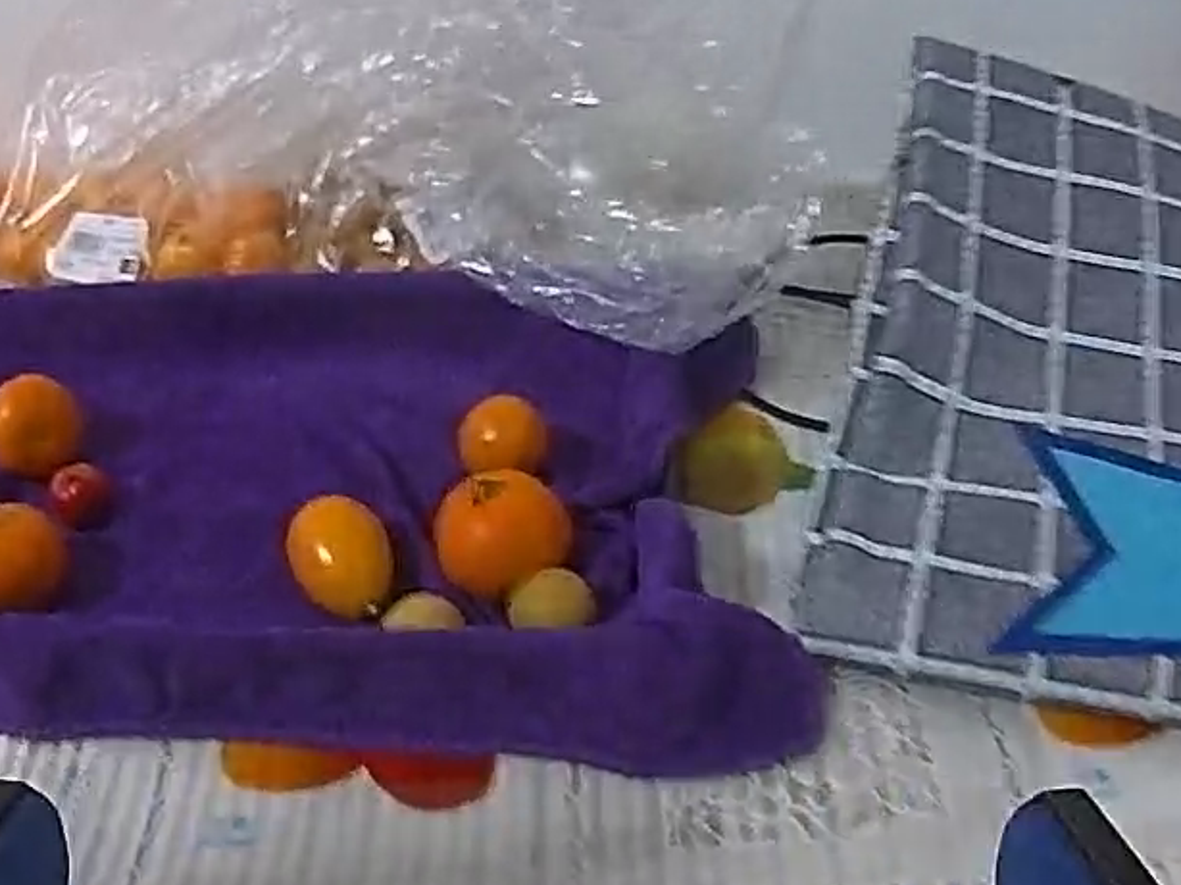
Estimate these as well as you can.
Seen from the camera, the purple towel-lined tray lies at a depth of 481 mm.
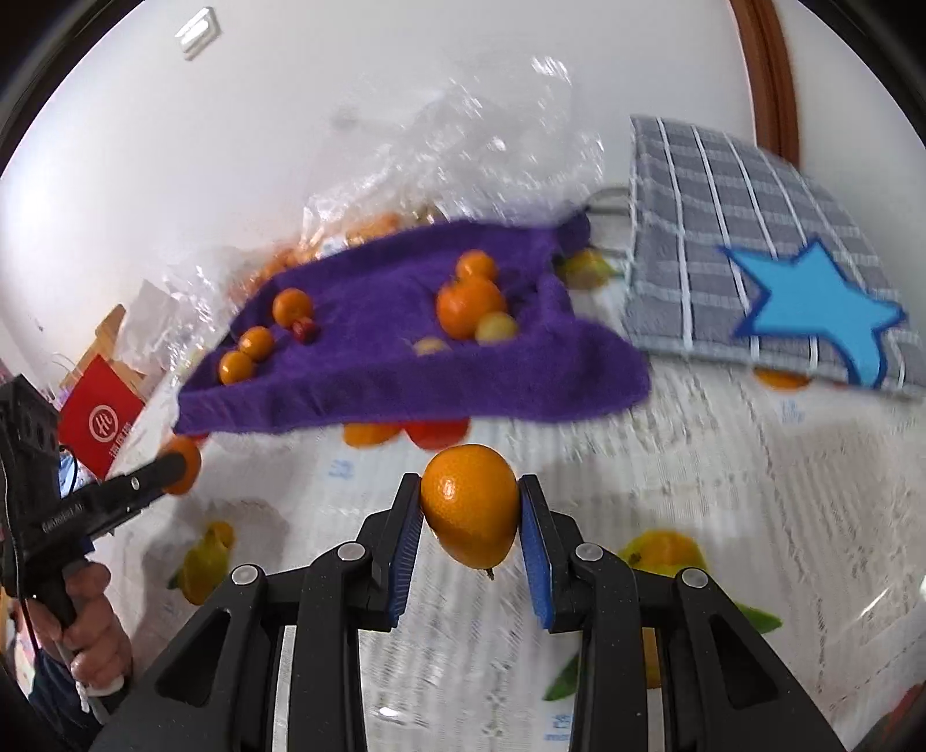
Seen from the camera, the smooth orange fruit at (470, 502) lies at a depth of 102 mm.
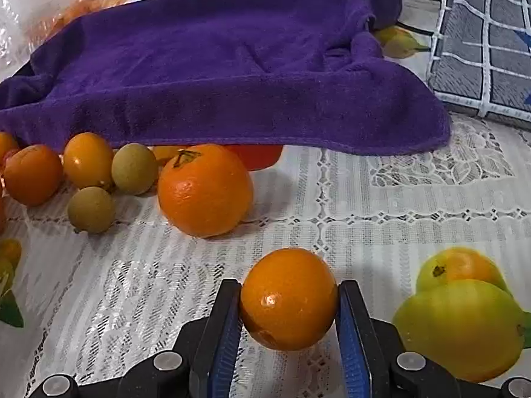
Seen from the camera, the large orange at (206, 192) lies at a depth of 152 mm.
